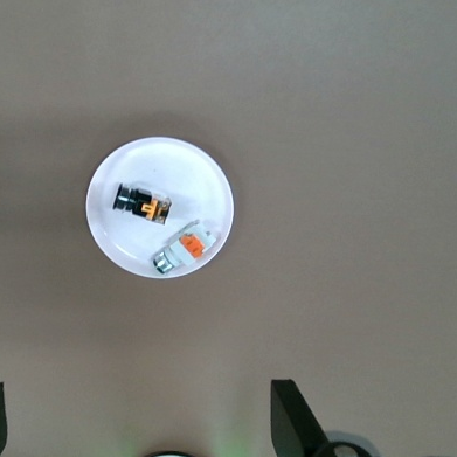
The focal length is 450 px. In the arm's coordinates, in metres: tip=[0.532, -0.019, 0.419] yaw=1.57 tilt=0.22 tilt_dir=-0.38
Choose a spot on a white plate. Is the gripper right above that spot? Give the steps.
White plate: pixel (168, 167)
Going straight down, the gripper lands at: (183, 166)
Offset right in the image ≈ -0.017 m
Offset up in the image ≈ -0.002 m
Image right, in the arm's axes = (cos(yaw), sin(yaw)) = (cos(1.57), sin(1.57)) = (0.001, 1.000)
Image up, in the arm's axes = (-sin(yaw), cos(yaw)) = (-1.000, 0.001)
Move = offset right * image right + offset up * image up = -0.017 * (0.001, 1.000) + (-0.002) * (-1.000, 0.001) = (0.002, -0.017) m
New position = tip + move = (0.532, -0.019) + (0.002, -0.017) = (0.534, -0.036) m
Distance to move = sqrt(0.002^2 + (-0.017)^2) = 0.017 m
Lined up (within 0.02 m)? 0.017 < 0.02, so yes
